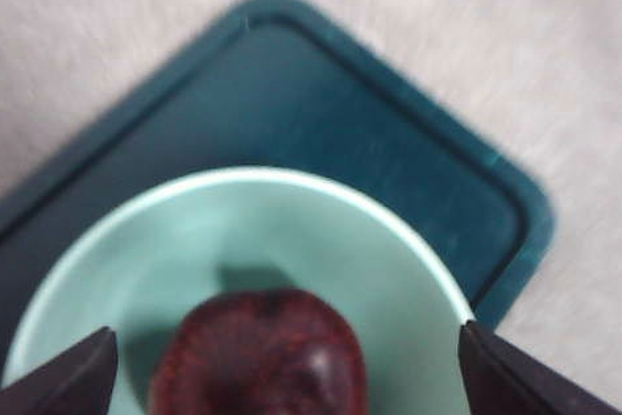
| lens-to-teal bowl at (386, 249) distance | 7.1 inches |
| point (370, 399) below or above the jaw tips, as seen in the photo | Below |
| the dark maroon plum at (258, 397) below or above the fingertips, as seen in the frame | Below |
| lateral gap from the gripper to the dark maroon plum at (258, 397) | 0.3 inches left |
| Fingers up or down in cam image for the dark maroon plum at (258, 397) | Down |
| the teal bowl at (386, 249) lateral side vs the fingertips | Right |
